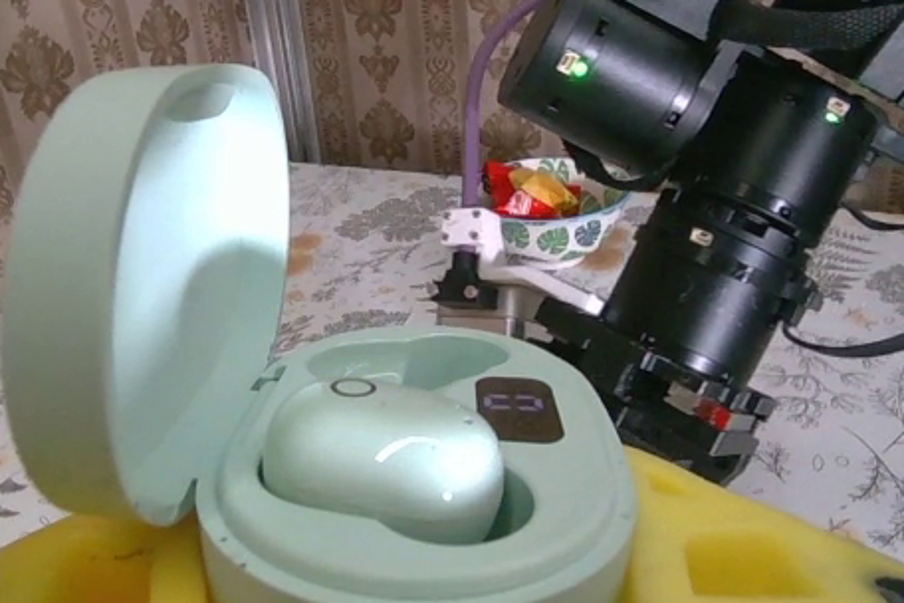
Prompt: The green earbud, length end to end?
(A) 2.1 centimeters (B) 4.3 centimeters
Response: A

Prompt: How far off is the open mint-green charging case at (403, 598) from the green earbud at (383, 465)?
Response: 1.1 centimeters

